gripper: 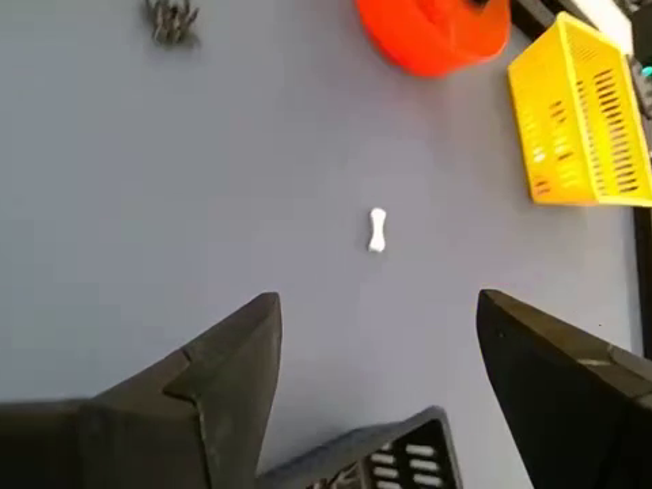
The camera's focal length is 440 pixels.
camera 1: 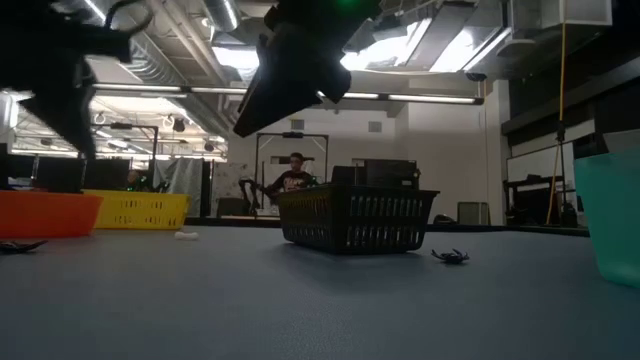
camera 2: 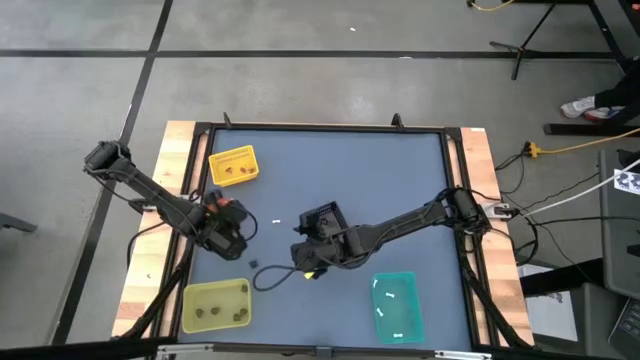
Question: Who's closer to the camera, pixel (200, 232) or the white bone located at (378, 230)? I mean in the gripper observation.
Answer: pixel (200, 232)

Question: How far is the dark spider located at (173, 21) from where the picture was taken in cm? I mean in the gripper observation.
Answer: ~21.3 cm

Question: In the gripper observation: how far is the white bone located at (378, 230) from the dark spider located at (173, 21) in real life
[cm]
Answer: ~15.1 cm

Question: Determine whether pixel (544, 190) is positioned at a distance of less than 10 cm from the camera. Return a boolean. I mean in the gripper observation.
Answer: false

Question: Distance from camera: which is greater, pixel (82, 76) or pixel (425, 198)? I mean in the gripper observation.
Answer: pixel (425, 198)

